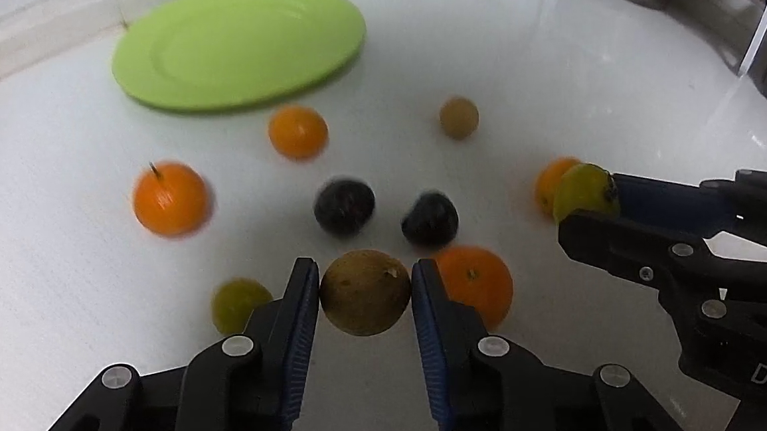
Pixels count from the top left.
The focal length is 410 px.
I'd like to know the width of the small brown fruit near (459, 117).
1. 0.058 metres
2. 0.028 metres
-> 2
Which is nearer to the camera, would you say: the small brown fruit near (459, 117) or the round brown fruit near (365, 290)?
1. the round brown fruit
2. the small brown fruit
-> 1
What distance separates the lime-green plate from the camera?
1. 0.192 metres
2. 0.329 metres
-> 2
